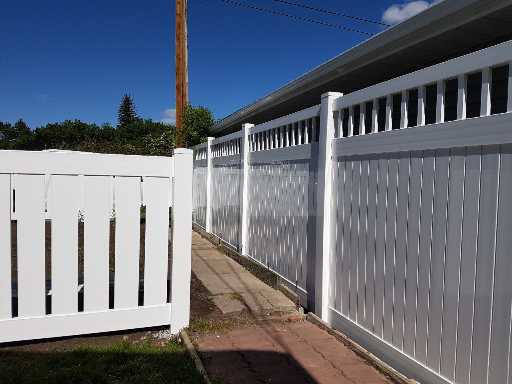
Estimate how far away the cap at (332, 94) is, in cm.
318.3
